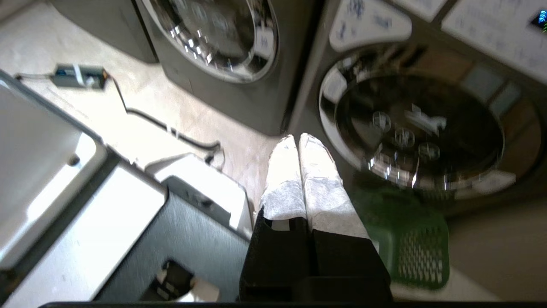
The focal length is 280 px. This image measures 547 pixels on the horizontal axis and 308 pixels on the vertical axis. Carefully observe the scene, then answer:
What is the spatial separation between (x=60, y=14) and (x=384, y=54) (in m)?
1.700

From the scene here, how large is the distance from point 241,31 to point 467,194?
80.8 cm

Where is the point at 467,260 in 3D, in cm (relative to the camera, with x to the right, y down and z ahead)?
(72.6, 40.4, 104.7)

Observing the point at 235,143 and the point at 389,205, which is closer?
the point at 389,205

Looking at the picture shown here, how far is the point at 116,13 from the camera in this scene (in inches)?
45.07

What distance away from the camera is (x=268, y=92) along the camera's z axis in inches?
39.45

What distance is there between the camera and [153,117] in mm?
1293

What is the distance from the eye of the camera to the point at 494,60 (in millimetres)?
471

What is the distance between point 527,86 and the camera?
0.476 m

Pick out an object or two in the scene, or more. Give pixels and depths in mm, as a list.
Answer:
- laundry basket (406, 239): 1129 mm
- washer door (413, 132): 732 mm

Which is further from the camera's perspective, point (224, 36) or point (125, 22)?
point (125, 22)

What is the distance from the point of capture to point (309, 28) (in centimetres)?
72.7

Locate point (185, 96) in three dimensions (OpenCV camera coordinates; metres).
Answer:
(-0.436, -0.275, 1.356)

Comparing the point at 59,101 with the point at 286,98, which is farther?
the point at 59,101

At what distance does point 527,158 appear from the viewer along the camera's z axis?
0.601 m

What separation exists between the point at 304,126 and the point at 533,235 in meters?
0.724

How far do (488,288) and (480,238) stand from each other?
1.386ft

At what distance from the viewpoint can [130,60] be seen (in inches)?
55.23
